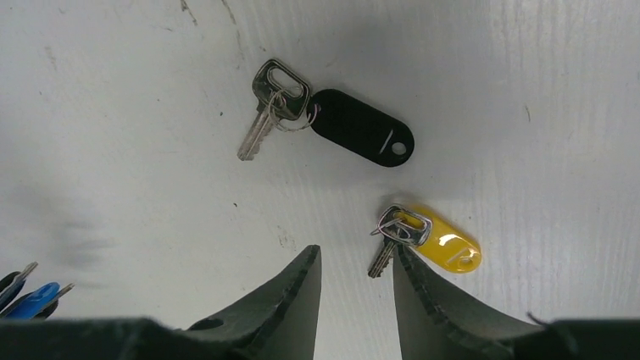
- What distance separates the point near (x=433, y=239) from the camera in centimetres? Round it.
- 18 centimetres
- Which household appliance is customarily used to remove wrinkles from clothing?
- An iron
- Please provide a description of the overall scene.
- The photo looks down on a pale, slightly scuffed surface on which two keys lie, one attached to a black tag and the other to a yellow tag. The dark jaws of a gripper extend in from the bottom edge, near the key with the yellow tag. Part of a blue and black group of objects is visible at the lower left edge.
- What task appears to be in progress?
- The gripper appears to be about to pick up the key with the yellow tag.
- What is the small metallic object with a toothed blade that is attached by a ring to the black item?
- A key
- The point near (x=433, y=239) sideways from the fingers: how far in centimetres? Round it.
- right by 4 centimetres
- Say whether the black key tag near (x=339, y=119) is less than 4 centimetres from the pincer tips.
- no
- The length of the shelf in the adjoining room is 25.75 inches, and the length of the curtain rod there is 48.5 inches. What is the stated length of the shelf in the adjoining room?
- The stated length of the shelf is 25.75 inches.
